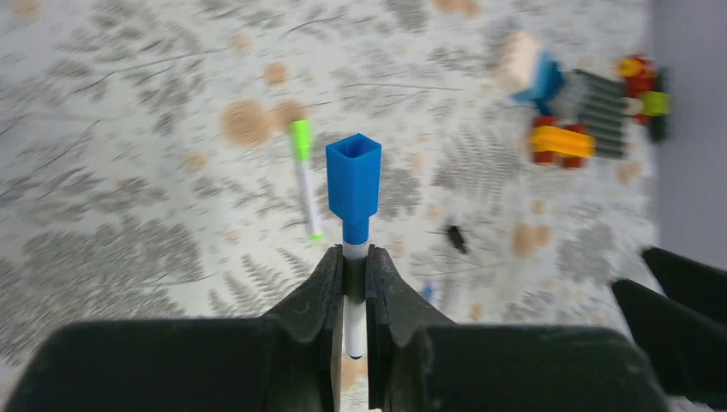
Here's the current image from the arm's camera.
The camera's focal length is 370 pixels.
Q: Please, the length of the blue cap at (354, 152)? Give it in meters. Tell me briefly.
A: around 0.036 m
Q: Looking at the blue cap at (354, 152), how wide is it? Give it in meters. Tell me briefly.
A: Best guess: 0.015 m.
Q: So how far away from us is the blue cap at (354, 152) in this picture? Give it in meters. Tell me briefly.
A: 0.112 m from the camera.
